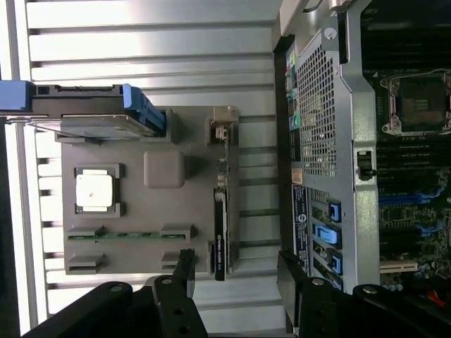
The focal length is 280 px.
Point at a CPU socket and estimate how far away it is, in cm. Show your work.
Location: (420, 113)
Edge pixels: (415, 74), (417, 135)
Apparent size = sqrt((417 - 415)^2 + (135 - 74)^2) = 61 px
Actual size: about 7.5 cm
Distance from the camera = focal length * actual size / apparent size = 280 * 7.5 / 61 = 34.4 cm
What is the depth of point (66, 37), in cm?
34.4
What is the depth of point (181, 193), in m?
0.348
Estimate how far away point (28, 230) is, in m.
0.347
